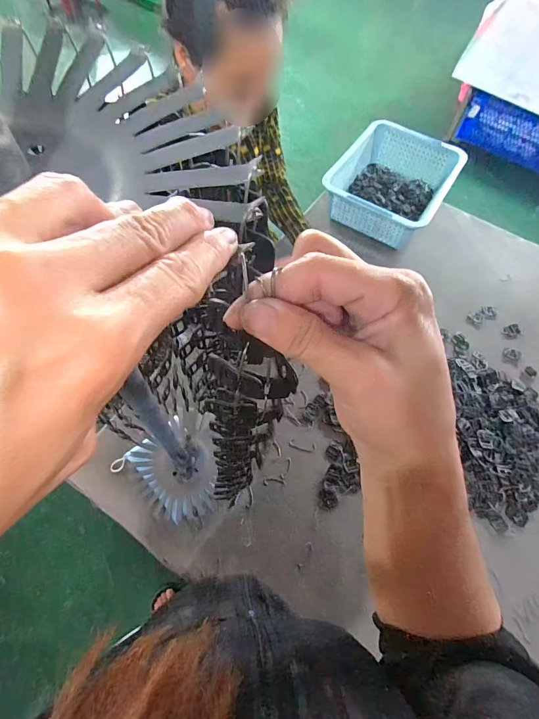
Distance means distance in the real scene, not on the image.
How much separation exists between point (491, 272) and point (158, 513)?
104.1 cm

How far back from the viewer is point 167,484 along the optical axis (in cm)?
67.9

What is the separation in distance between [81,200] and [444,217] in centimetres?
118.4

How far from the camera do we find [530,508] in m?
0.716

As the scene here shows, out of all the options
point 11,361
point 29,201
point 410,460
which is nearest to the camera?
point 11,361

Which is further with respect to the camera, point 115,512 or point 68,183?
point 115,512

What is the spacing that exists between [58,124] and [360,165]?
1.187 meters

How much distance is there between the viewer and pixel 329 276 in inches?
5.70

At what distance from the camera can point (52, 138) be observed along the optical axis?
0.171 meters

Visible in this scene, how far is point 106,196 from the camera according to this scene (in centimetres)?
15.6

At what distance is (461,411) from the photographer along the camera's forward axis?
31.47 inches

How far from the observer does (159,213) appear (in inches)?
4.59

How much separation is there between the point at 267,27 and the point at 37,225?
66.1 centimetres

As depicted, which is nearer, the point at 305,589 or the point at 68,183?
the point at 68,183

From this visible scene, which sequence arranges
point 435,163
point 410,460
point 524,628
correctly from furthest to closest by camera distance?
point 435,163 → point 524,628 → point 410,460

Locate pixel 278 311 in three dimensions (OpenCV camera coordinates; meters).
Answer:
(0.003, -0.019, 0.144)

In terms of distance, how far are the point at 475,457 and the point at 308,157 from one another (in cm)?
221.5

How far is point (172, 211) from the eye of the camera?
0.120 metres

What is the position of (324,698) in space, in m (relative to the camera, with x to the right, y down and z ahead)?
(0.031, 0.189, 0.204)

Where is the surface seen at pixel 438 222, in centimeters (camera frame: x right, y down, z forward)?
(49.5, -40.2, 107.4)

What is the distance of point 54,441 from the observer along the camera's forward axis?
0.077 meters

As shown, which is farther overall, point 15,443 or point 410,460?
point 410,460

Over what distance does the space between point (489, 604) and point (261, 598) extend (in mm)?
258
